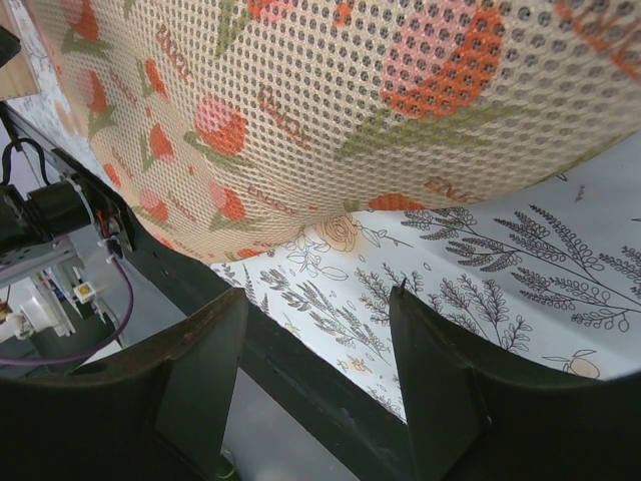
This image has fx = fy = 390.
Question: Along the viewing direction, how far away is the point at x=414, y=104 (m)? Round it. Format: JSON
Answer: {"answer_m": 0.09}

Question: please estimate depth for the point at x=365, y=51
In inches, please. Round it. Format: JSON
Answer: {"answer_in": 4}

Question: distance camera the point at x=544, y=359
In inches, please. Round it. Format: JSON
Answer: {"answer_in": 6}

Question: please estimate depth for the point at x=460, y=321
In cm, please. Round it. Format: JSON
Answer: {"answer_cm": 17}

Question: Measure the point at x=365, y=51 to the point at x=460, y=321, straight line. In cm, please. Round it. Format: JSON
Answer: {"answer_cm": 13}

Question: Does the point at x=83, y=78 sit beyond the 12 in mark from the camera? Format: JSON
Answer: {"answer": false}

